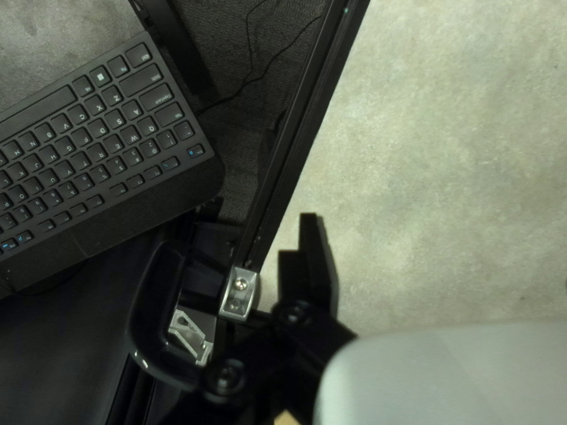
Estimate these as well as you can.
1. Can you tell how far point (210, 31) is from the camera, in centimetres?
It's about 108.5 cm away.
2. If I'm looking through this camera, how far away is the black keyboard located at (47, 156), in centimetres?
Around 43.9 cm.
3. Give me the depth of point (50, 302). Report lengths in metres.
It's 0.821 m away.
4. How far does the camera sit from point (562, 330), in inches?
That's 3.2 in.
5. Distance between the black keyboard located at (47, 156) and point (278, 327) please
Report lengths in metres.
0.413 m
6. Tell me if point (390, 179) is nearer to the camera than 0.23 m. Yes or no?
no
